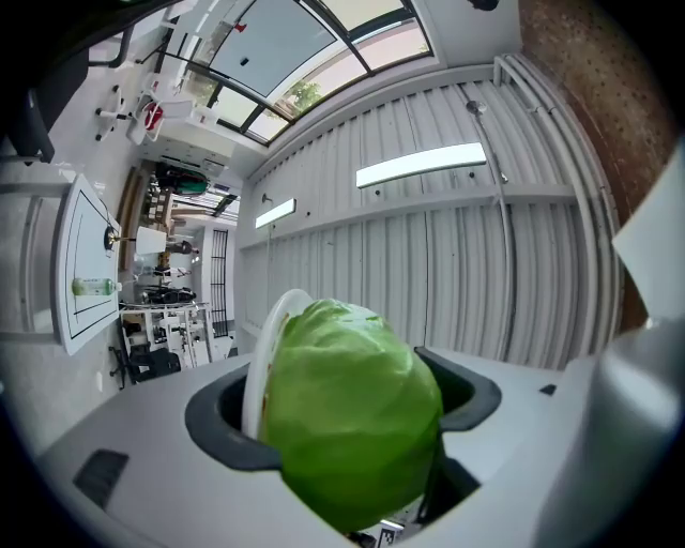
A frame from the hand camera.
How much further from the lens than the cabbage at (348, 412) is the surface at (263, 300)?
3.16 meters

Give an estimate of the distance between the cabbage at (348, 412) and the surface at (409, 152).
2.22 meters

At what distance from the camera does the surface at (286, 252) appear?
2.77 meters

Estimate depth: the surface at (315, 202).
2.38 meters

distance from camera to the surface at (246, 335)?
3.70 meters

